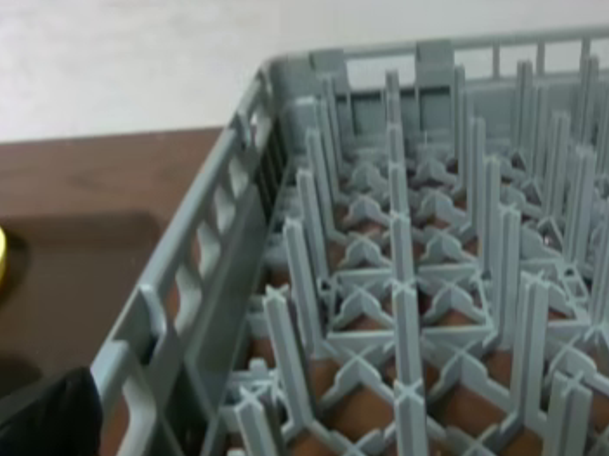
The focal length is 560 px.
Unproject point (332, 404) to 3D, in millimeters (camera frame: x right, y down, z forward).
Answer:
(15, 91, 295)

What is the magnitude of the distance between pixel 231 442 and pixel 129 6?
459 mm

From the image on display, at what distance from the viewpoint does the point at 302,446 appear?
0.275 meters

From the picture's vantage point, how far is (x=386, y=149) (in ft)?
1.631

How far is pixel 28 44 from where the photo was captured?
24.21 inches

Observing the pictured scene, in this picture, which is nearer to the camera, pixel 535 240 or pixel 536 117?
pixel 535 240

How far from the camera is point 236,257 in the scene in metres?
0.343

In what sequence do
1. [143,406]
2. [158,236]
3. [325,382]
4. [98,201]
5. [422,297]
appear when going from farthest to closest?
[98,201], [158,236], [422,297], [325,382], [143,406]

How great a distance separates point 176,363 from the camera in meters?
0.257

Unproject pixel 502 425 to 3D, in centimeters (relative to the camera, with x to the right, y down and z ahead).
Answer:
(9.2, 9.2, 25.8)

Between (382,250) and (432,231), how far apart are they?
37 mm

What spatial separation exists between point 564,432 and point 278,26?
19.07 inches

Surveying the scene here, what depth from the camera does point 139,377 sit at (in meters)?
0.229

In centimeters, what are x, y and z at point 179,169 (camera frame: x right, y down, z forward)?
(-11.9, -5.8, 56.0)

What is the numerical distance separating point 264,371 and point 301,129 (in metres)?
0.256

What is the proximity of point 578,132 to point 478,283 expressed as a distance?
23.7cm

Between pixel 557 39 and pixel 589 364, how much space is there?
1.035 ft

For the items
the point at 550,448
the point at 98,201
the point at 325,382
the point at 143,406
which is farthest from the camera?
the point at 98,201

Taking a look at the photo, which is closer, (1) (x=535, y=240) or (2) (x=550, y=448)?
(2) (x=550, y=448)

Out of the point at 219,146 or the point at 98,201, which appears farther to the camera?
the point at 98,201

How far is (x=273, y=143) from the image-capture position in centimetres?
46.3

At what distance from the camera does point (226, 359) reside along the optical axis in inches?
12.16

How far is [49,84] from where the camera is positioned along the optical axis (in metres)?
0.638
